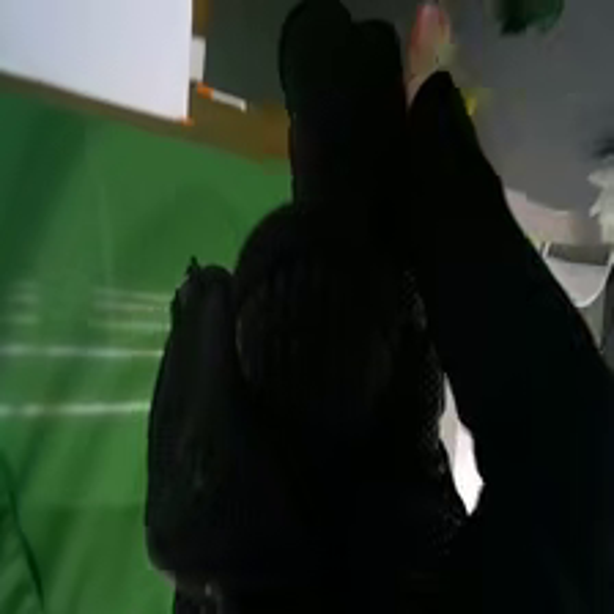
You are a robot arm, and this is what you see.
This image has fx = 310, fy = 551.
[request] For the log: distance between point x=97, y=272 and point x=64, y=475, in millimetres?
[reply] I'd say 430mm.
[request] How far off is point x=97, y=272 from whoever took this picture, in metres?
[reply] Close to 1.100m.
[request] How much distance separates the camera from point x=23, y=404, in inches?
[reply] Approximately 41.0in.
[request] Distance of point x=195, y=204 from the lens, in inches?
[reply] It's roughly 48.1in from the lens.
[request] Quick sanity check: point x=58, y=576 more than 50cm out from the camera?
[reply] yes
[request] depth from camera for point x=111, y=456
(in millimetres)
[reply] Point x=111, y=456 sits about 1170mm away.
